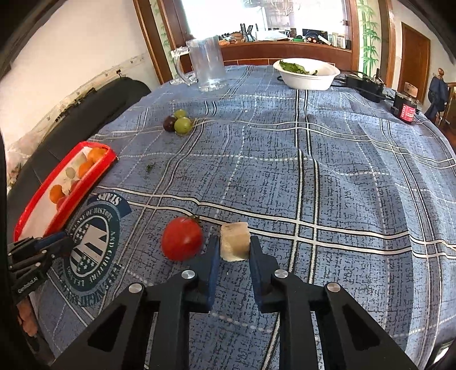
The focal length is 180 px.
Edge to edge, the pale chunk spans 2.0 cm.
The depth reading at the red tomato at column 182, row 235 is 11.7 cm.
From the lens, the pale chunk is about 11.6 cm away.
